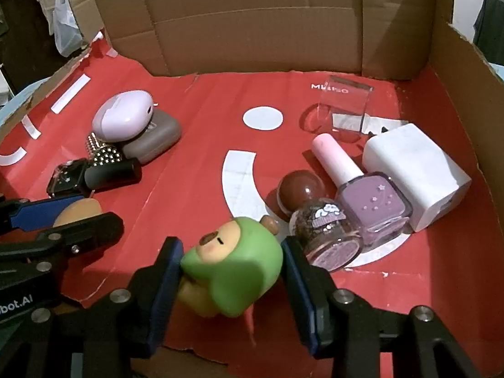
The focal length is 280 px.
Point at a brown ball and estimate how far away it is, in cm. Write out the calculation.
Location: (299, 186)
Endpoints: (277, 201), (318, 177)
Apparent size = sqrt((318 - 277)**2 + (201 - 177)**2) = 48 px
True size ~ 2.5 cm
Distance = focal length * true size / apparent size = 280 * 2.5 / 48 = 14.6 cm
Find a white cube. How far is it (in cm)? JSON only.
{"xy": [433, 182], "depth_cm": 11.8}
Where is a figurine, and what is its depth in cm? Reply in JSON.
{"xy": [235, 262], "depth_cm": 9.8}
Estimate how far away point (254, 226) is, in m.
0.109
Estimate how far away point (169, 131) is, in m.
0.204
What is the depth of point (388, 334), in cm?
6.3
